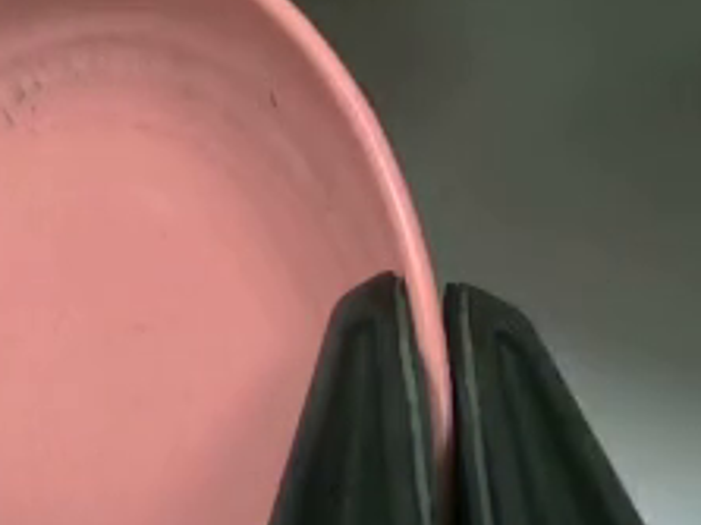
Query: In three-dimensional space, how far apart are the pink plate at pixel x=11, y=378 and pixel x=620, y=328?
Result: 29.3 cm.
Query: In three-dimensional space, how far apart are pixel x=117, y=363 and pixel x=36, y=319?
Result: 2.0 cm.
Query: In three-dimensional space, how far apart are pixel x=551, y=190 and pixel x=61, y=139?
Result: 33.0 cm.
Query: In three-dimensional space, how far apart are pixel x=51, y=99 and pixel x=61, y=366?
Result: 4.4 cm.
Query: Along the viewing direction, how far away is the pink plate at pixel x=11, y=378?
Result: 17.0 cm.
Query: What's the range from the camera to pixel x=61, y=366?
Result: 16.5 cm.
